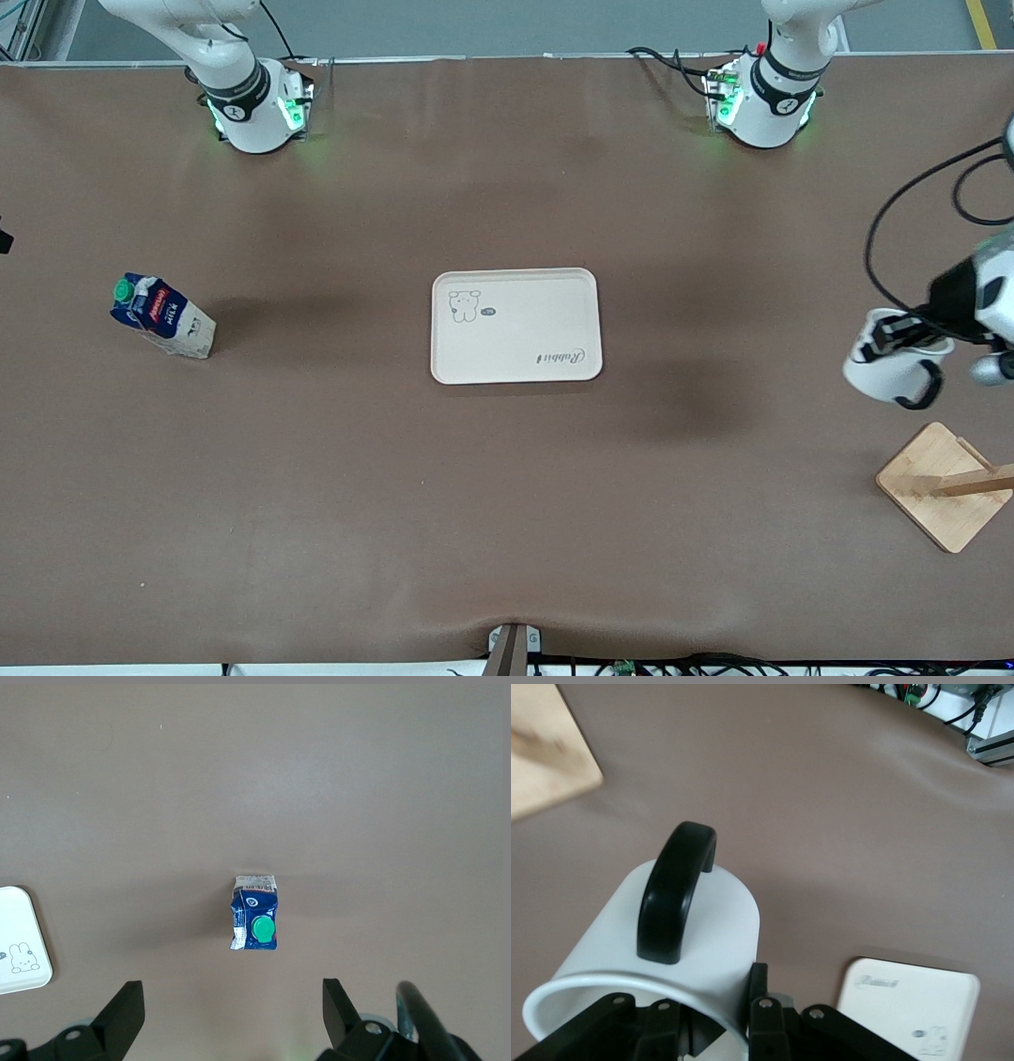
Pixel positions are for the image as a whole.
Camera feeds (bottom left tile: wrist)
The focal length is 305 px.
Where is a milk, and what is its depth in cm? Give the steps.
Pixel: (255, 922)
Endpoints: (233, 912), (275, 912)
Size in pixels = 275 - 233 = 42 px
True size ~ 6.1 cm
Depth = focal length * true size / size in pixels = 305 * 6.1 / 42 = 44.3 cm
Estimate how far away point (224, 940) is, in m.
0.631
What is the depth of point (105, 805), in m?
0.585
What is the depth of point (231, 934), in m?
0.628
